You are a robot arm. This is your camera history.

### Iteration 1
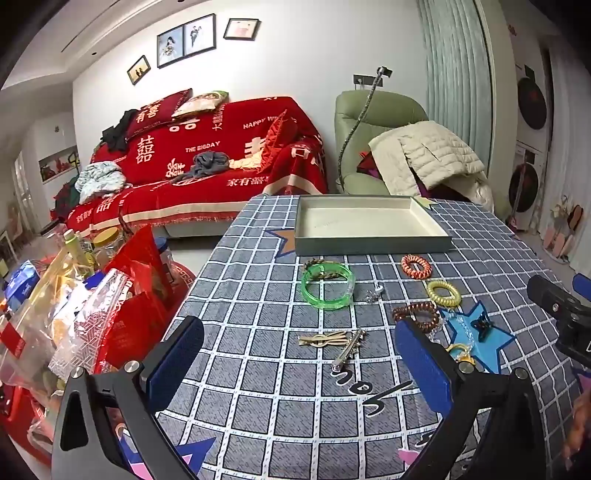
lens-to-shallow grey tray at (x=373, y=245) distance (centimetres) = 36.1
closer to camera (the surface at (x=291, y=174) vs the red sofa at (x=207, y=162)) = surface at (x=291, y=174)

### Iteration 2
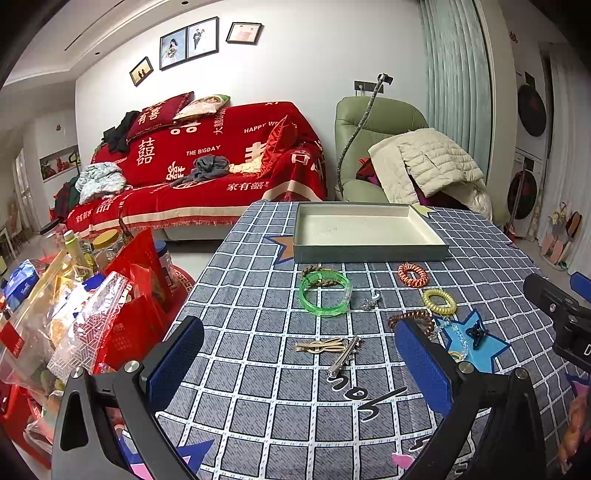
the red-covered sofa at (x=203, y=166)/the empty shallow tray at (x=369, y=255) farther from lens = red-covered sofa
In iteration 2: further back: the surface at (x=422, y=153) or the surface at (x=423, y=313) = surface at (x=422, y=153)
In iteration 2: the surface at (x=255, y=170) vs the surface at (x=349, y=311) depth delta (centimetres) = 113.0
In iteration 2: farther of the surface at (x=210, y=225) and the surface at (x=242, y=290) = surface at (x=210, y=225)
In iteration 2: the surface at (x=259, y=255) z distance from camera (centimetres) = 41.0
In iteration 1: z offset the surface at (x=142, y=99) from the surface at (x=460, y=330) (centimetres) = 132.4
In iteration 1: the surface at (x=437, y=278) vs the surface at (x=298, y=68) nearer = surface at (x=437, y=278)
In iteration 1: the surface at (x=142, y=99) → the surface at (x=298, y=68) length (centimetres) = 163.1
